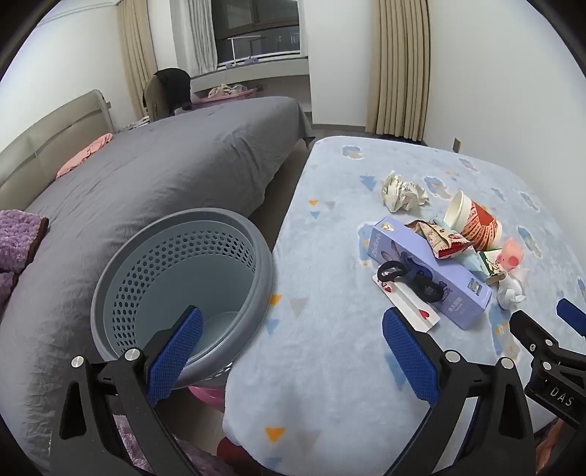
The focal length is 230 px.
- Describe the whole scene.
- A bedroom has a large bed with a grey cover on the left and a table with a pale, patterned cloth on the right. Assorted litter, including a purple box, a paper cup and crumpled pieces, is piled on the table, and a grey basket with holes in its side sits beside it. Curtains and a window are in the background, and black gripper parts with blue pads are in the foreground.
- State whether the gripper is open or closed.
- The gripper is open, with its blue-padded fingers spread apart.
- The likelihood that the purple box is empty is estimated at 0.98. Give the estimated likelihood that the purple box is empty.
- 0.98
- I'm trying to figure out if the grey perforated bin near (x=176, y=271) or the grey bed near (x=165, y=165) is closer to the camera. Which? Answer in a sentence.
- Between the grey bed near (x=165, y=165) and the grey perforated bin near (x=176, y=271), the nearer to the camera turns out to be the grey perforated bin.
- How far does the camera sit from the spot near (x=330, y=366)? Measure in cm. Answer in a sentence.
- Relative to the camera, the spot near (x=330, y=366) sits at a depth of 17.4 centimetres.
